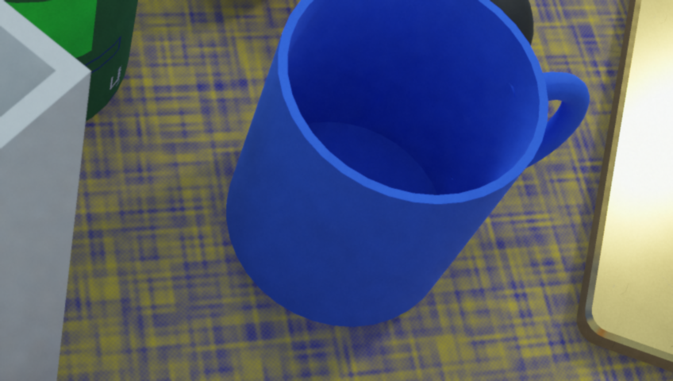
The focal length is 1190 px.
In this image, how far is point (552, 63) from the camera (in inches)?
20.86

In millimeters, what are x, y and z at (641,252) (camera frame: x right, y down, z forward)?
(123, 25, 479)

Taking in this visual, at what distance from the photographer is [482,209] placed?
37.9 cm

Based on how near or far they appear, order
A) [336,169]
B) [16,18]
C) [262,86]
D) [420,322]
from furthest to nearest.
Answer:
1. [262,86]
2. [420,322]
3. [336,169]
4. [16,18]

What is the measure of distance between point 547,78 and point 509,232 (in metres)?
0.09

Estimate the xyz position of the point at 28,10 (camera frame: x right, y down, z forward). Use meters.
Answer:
(-0.096, -0.056, 0.374)

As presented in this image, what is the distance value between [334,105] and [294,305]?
84 mm

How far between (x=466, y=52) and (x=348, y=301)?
0.320 ft

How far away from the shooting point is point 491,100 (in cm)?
42.3

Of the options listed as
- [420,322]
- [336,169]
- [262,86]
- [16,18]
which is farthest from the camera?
[262,86]

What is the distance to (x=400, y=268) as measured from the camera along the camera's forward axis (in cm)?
40.2

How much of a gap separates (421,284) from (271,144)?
0.08 metres

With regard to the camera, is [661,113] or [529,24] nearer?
[529,24]

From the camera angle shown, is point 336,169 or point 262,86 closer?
point 336,169

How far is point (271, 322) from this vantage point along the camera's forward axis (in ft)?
1.44

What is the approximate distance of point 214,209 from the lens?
1.497ft

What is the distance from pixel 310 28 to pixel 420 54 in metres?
0.05

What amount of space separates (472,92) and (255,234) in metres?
0.09

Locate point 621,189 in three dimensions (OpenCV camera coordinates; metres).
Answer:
(0.118, 0.000, 0.492)

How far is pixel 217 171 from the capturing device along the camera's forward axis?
0.46m

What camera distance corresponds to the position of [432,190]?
0.48m

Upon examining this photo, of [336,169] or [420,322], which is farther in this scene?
[420,322]

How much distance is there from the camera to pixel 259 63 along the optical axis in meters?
0.49
